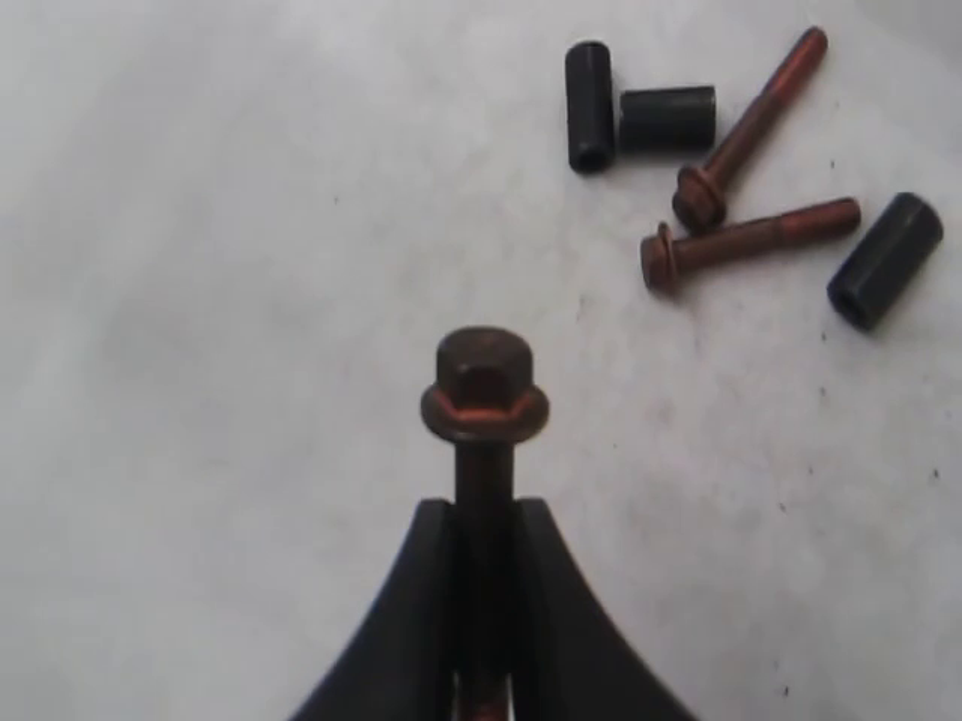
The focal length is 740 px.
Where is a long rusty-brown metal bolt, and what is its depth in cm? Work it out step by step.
Pixel: (699, 206)
Edges: (683, 225), (796, 42)
Size in the image = √((796 − 683)² + (225 − 42)²) = 215 px
True size ≈ 7.1 cm
Distance = focal length × true size / size in the image = 740 × 7.1 / 215 = 24.4 cm
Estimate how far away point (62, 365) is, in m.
0.257
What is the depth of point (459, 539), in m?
0.107
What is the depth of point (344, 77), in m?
0.260
